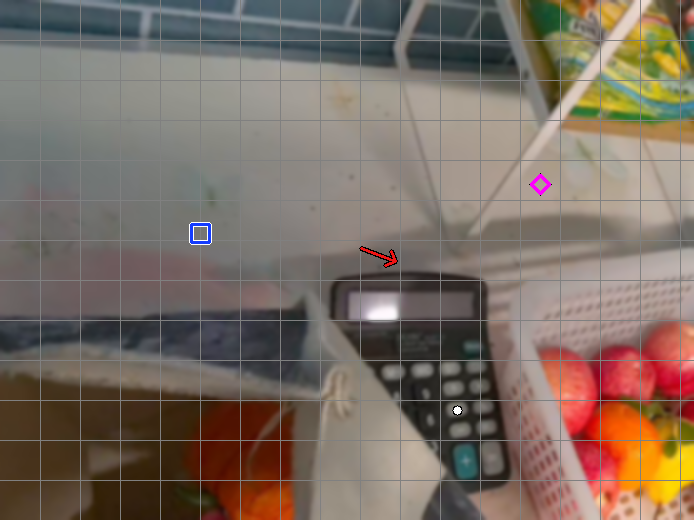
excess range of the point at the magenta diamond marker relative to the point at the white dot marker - 0.17 meters
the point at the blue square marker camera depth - 0.53 meters
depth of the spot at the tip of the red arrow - 0.56 meters
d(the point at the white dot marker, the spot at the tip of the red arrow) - 0.13 meters
